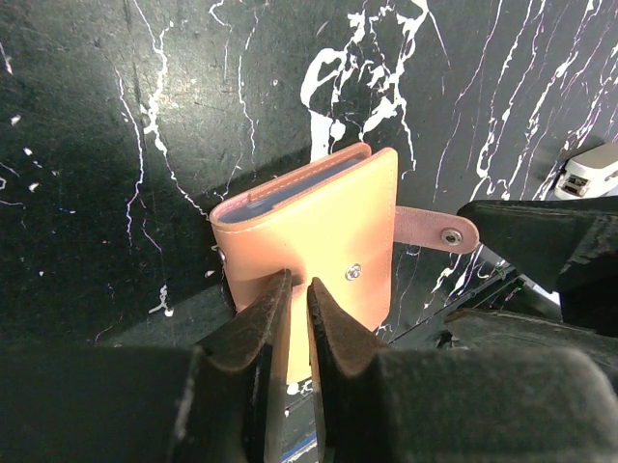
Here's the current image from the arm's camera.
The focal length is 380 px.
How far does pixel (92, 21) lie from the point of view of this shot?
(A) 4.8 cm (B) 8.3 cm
B
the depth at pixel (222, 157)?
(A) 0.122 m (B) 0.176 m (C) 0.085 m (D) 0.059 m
A
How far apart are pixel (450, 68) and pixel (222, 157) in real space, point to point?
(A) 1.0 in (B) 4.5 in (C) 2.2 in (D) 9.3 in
B
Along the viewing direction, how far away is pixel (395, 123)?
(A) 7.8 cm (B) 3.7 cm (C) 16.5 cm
C
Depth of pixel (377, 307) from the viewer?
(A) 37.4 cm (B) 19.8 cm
B
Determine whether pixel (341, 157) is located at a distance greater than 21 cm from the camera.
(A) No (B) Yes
A
